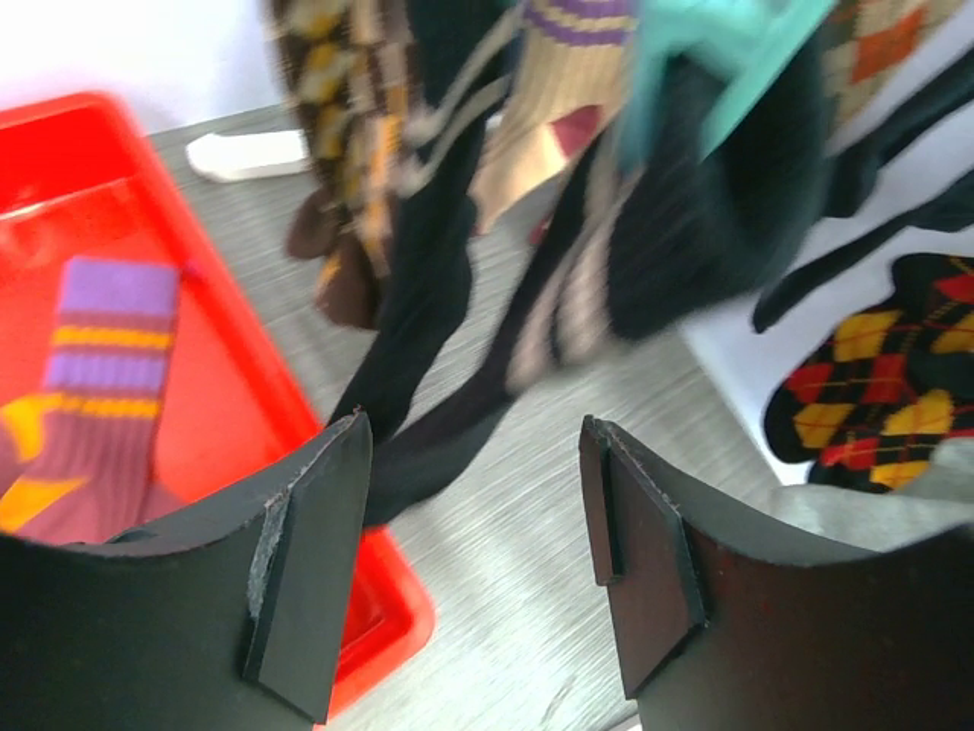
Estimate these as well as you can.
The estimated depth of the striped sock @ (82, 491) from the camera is 0.359 metres.
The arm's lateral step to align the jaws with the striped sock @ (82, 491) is 0.245 metres to the left.
